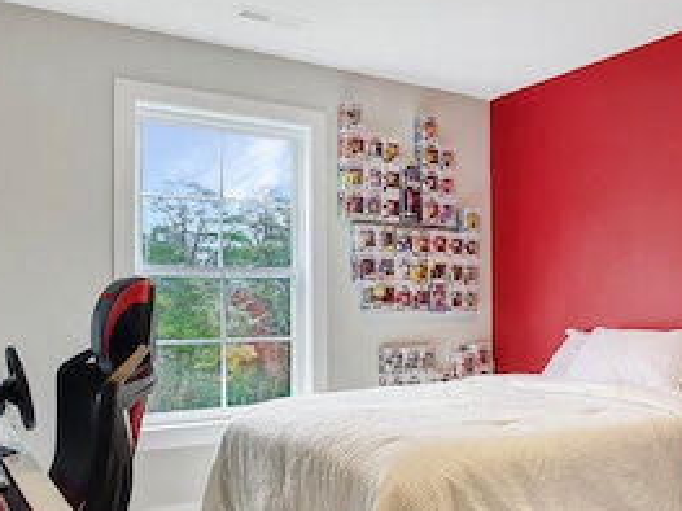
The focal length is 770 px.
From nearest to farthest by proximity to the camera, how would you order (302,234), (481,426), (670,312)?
(481,426) < (670,312) < (302,234)

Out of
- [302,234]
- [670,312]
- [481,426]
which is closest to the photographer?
[481,426]

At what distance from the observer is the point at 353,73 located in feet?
14.7

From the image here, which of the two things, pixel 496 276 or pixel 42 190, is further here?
pixel 496 276

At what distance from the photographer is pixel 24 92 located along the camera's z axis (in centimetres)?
372

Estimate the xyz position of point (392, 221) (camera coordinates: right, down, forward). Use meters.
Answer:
(0.32, -0.19, 4.53)

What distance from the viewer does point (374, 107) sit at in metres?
4.55

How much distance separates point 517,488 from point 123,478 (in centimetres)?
129

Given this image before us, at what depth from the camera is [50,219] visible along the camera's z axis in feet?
12.2

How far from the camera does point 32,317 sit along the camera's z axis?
11.9 ft

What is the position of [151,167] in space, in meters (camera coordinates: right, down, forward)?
(-0.91, -0.43, 4.06)

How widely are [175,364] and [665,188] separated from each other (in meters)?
2.63

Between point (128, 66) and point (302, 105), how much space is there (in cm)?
89

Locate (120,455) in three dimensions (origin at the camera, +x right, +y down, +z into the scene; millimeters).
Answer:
(-370, 348, 1380)

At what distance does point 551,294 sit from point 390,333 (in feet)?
3.24

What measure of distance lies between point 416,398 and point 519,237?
6.03 feet

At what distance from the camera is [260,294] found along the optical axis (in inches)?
168

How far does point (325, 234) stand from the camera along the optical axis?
433 centimetres

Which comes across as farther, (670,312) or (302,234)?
(302,234)

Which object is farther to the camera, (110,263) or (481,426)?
(110,263)

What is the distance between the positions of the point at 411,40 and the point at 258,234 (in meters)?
1.30

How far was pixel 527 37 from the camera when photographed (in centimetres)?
383

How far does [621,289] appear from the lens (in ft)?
13.0
